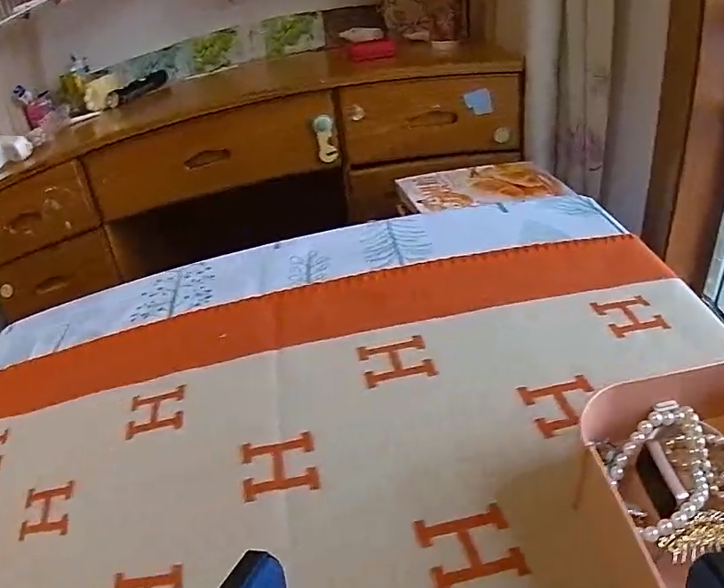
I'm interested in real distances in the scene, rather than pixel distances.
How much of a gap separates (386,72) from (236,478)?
809 millimetres

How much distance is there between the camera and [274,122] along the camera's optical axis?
37.68 inches

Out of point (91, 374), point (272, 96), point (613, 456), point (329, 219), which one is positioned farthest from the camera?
point (329, 219)

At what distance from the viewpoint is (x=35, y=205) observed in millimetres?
966

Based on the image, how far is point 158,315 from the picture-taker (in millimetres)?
470

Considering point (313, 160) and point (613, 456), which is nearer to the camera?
point (613, 456)

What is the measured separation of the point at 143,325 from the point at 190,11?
118.1 cm

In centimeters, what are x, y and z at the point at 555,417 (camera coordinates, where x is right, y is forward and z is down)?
(11.2, 29.8, 7.1)

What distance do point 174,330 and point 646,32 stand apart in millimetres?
825

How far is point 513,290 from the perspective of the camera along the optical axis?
0.411 metres

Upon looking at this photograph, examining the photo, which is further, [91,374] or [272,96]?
[272,96]

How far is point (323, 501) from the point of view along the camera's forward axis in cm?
27.8

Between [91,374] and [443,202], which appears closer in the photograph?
[91,374]

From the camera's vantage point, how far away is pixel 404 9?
121.0cm

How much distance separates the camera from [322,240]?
53.0cm

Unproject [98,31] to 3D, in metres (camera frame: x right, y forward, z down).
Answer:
(-0.750, 1.259, -0.748)

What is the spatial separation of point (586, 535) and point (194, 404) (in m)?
0.264

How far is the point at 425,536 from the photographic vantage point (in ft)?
0.816

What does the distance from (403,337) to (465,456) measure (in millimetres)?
115

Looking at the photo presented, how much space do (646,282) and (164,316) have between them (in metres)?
0.410

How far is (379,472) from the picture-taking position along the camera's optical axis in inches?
11.31

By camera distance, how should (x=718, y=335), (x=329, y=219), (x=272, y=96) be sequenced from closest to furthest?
(x=718, y=335) → (x=272, y=96) → (x=329, y=219)

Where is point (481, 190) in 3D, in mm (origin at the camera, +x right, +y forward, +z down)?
(176, 816, -162)
